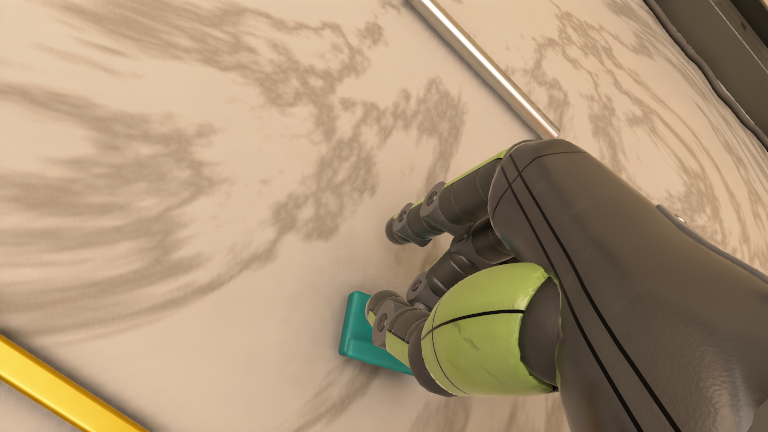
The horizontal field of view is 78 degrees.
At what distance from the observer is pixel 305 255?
0.22 metres

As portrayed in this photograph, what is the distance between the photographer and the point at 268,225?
220 mm

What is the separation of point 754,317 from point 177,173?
0.20 metres

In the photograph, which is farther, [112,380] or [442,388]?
[112,380]

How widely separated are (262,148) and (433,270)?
0.10m

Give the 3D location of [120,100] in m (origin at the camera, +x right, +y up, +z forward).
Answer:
(-0.112, 0.049, 0.203)

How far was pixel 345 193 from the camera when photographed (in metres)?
0.25

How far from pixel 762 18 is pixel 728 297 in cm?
82.7

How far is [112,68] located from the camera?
0.677 feet

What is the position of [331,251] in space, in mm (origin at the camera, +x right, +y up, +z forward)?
(-26, -17, 233)

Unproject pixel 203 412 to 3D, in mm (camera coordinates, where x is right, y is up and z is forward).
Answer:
(-67, -73, 178)

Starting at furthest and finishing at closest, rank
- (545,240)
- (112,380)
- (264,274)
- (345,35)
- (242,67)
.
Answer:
(345,35) > (242,67) > (264,274) > (112,380) > (545,240)

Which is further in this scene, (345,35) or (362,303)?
(345,35)

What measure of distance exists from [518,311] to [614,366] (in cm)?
2.4

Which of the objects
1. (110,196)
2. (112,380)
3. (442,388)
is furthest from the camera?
(110,196)

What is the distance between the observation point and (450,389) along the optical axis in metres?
0.12

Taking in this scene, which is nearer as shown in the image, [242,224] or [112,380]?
[112,380]

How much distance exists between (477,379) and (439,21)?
11.38 inches

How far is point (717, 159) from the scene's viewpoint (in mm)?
564

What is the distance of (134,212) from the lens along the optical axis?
0.19 metres

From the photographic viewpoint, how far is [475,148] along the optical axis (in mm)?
323

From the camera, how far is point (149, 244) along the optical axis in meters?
0.19
